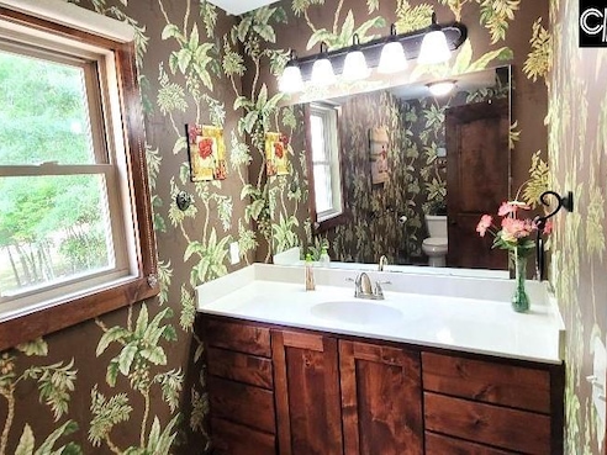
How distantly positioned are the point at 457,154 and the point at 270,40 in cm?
115

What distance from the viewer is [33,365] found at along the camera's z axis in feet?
4.37

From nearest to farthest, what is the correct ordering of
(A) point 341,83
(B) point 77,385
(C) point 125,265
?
(B) point 77,385 < (C) point 125,265 < (A) point 341,83

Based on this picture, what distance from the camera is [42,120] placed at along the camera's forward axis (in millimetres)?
1443

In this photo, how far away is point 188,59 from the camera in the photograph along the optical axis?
198 cm

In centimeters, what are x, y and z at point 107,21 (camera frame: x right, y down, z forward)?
(-76, -80, 154)

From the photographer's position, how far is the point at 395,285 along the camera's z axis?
213 centimetres

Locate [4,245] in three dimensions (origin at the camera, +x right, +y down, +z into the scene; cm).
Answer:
(-102, 6, 133)

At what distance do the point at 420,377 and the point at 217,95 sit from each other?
1666 millimetres

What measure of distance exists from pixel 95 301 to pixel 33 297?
209 millimetres

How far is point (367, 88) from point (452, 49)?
0.41m

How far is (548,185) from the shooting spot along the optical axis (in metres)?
1.74

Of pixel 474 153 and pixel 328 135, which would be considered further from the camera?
pixel 328 135

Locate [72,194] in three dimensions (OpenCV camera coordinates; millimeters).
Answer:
(-913, -131, 1553)

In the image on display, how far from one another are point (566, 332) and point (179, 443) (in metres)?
1.69

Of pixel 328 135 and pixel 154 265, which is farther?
pixel 328 135

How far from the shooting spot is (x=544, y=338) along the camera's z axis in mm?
1507

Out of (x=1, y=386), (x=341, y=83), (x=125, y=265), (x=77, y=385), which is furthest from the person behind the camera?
(x=341, y=83)

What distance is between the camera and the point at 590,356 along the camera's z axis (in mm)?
900

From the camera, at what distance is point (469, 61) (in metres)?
1.83

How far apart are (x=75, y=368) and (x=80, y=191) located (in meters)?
0.68

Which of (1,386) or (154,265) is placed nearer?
(1,386)

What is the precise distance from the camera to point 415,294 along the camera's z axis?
210 cm
